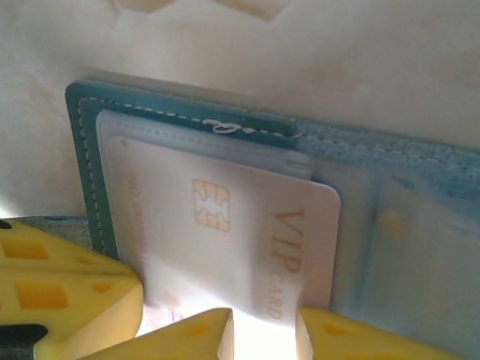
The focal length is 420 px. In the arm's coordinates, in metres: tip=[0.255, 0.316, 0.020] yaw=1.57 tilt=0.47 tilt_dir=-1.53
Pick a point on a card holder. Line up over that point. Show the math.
Card holder: at (470, 252)
Going straight down, the gripper lands at: (274, 316)
Gap right in the picture: about 0.035 m
Gap up in the picture: about 0.027 m
Picture right, in the arm's axes = (cos(yaw), sin(yaw)) = (cos(1.57), sin(1.57)) = (0.001, 1.000)
Picture up, in the arm's axes = (-sin(yaw), cos(yaw)) = (-1.000, 0.001)
Move = gap right * picture right + gap up * picture up = 0.035 * (0.001, 1.000) + 0.027 * (-1.000, 0.001) = (-0.027, 0.035) m
Target = tip + move = (0.255, 0.316) + (-0.027, 0.035) = (0.228, 0.351) m
Length of the move = sqrt((-0.027)^2 + 0.035^2) = 0.044 m
Lined up to begin with (within 0.02 m)? 0.044 >= 0.02, so no
